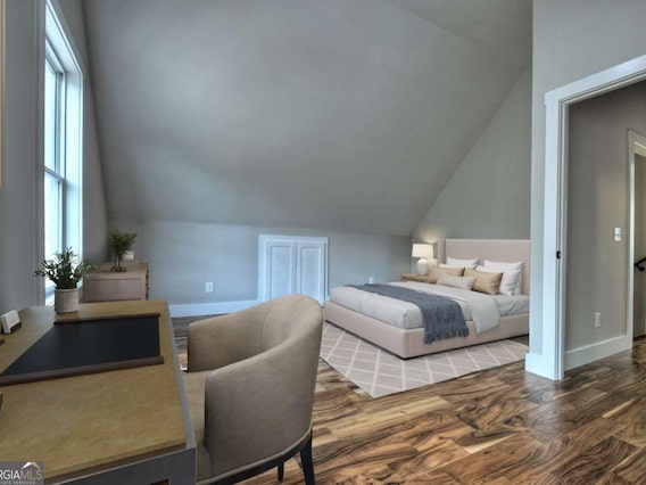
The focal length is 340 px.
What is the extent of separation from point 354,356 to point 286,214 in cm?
255

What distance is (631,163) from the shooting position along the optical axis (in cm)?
312

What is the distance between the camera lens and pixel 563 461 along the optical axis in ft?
5.24

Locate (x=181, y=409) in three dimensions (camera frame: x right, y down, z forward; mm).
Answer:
(-269, 318, 652)

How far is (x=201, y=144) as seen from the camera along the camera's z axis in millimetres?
3810

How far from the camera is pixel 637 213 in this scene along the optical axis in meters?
3.64

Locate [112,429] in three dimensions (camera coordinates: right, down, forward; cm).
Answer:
(-36, 32, 58)

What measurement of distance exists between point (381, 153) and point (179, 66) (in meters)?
2.56

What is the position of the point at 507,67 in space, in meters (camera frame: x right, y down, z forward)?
(2.31, -2.18, 4.09)

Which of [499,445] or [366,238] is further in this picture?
[366,238]

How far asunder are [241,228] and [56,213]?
2626mm

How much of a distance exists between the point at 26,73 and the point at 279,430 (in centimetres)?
172

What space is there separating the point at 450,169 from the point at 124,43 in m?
4.38

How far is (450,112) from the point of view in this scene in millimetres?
4389

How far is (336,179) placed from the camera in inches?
184

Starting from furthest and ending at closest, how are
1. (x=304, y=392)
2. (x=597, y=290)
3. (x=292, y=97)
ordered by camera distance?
(x=292, y=97) → (x=597, y=290) → (x=304, y=392)

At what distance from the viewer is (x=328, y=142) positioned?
4.16 metres

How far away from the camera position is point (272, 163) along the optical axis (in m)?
4.22

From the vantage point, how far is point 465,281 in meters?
4.07

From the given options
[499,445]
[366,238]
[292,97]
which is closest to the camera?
[499,445]

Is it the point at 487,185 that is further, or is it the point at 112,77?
the point at 487,185

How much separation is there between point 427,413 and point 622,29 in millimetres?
2805
